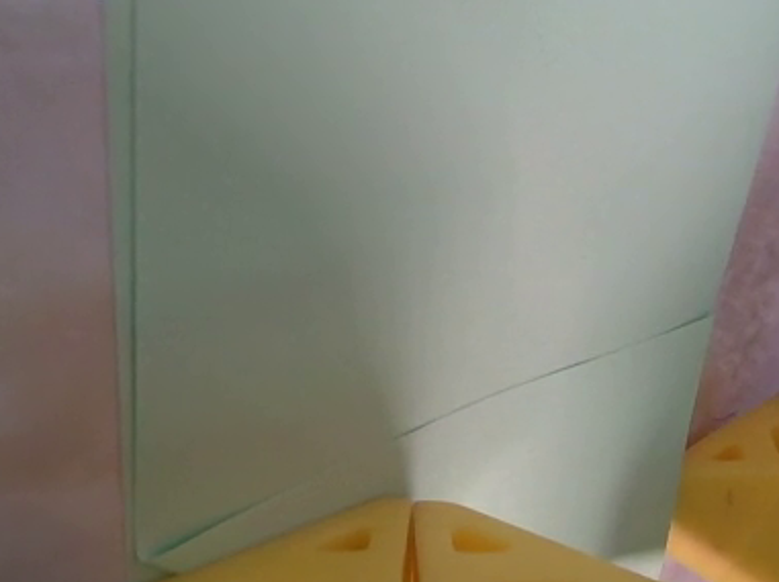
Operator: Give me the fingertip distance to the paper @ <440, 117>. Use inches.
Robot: It's 2 inches.
